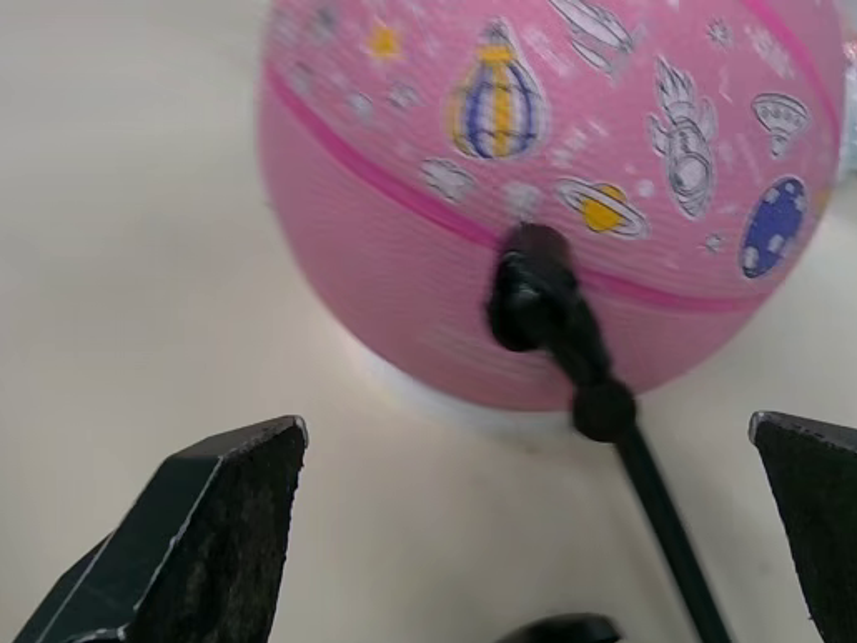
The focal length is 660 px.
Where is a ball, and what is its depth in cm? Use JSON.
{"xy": [663, 132], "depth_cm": 13.7}
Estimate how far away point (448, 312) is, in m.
0.164
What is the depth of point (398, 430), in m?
0.237
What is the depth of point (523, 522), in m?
0.224
